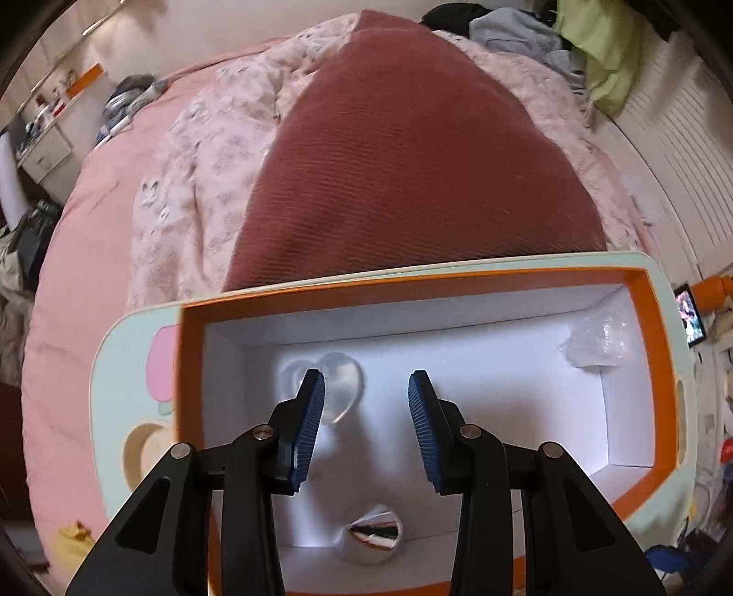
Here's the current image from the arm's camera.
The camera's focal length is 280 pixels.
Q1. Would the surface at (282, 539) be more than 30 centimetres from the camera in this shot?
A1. No

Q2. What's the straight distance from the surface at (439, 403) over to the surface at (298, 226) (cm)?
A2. 12.9 centimetres

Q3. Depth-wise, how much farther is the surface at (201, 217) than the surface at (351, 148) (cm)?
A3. 22.1 centimetres

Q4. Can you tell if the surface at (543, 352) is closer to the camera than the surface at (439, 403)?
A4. No

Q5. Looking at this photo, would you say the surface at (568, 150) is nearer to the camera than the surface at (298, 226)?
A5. No

